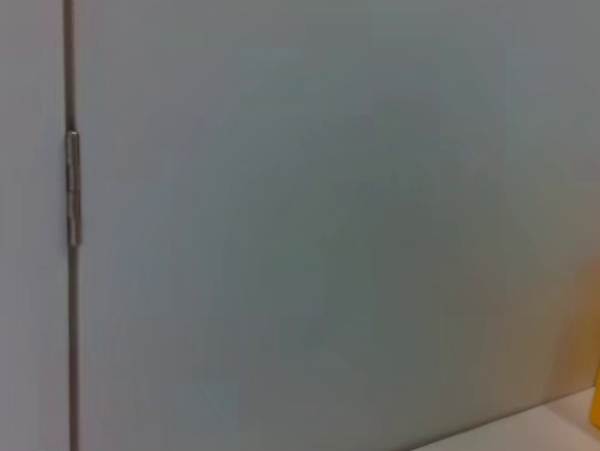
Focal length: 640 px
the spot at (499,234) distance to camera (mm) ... 388
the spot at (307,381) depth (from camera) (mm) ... 343
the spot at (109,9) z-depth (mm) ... 231
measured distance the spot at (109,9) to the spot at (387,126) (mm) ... 143
